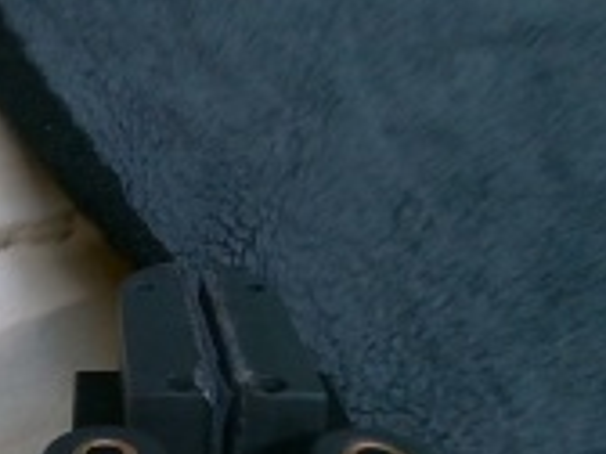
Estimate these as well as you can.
The surface at (272, 12) is how far from the camera?
1) 100 mm 2) 178 mm
=> 2) 178 mm
Work out whether the surface at (149, 394) or the surface at (449, 102) is the more distant one.
1) the surface at (449, 102) 2) the surface at (149, 394)
=> 1) the surface at (449, 102)
I want to know how far the surface at (272, 365) is from the camera.
1) 85 mm 2) 185 mm
=> 1) 85 mm
So how far away from us is the surface at (557, 275) in this picture?
1) 177 mm 2) 325 mm
=> 1) 177 mm
Depth to the surface at (604, 189), please.
1) 196 mm 2) 92 mm
=> 1) 196 mm
